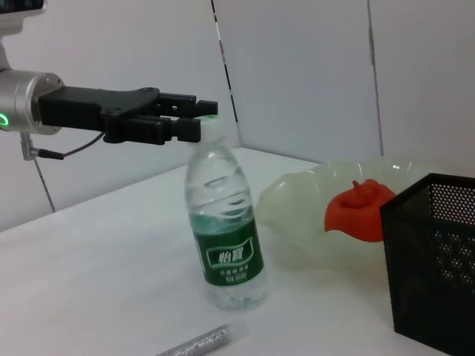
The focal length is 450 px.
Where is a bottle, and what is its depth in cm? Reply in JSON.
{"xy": [218, 192], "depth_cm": 39.4}
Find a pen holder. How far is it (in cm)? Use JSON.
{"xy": [429, 219], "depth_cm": 29.4}
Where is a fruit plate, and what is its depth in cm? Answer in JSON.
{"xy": [291, 208], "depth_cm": 55.4}
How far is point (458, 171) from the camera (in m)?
0.549
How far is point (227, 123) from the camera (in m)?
0.981
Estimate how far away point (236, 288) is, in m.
0.413
